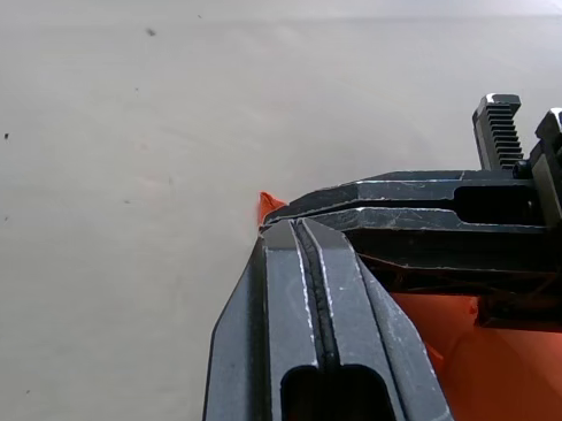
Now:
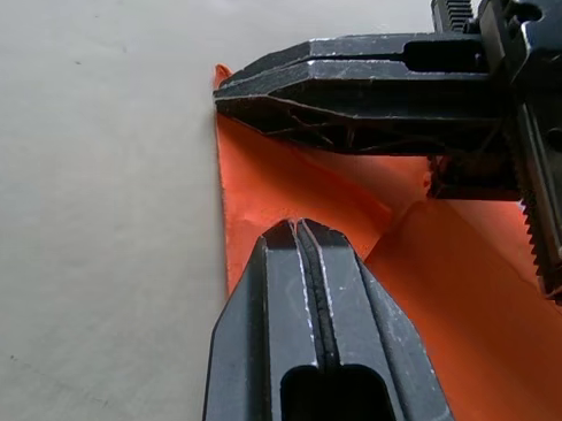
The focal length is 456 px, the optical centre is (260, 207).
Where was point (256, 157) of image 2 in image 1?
hidden
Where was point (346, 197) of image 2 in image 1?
hidden
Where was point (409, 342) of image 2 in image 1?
on the gripper
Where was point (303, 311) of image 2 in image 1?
on the gripper
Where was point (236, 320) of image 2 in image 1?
on the gripper
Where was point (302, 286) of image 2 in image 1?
on the gripper
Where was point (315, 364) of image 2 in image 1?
on the gripper
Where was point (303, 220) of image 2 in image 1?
on the gripper
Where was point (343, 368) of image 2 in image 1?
on the gripper
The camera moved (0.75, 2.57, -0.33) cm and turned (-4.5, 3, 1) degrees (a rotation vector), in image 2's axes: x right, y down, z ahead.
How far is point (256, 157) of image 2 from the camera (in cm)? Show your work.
In image 1: hidden, so can't triangulate
Estimated depth ~ 12.9 cm
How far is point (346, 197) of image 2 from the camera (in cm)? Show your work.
In image 1: hidden, so can't triangulate
Estimated depth ~ 12.6 cm
